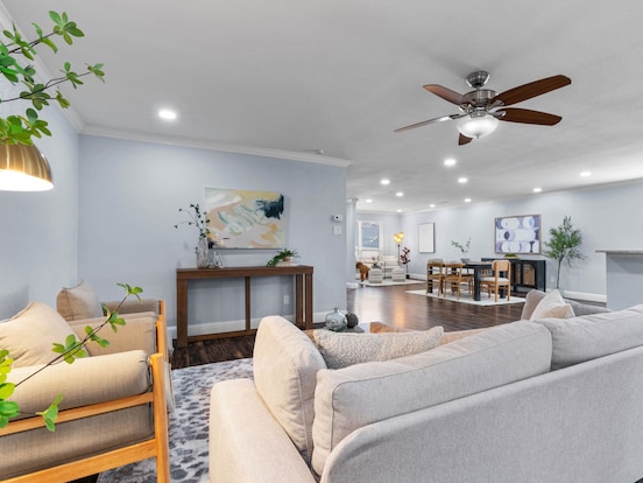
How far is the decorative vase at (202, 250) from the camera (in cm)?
405.5
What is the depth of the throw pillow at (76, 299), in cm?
225.0
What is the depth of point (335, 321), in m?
2.568
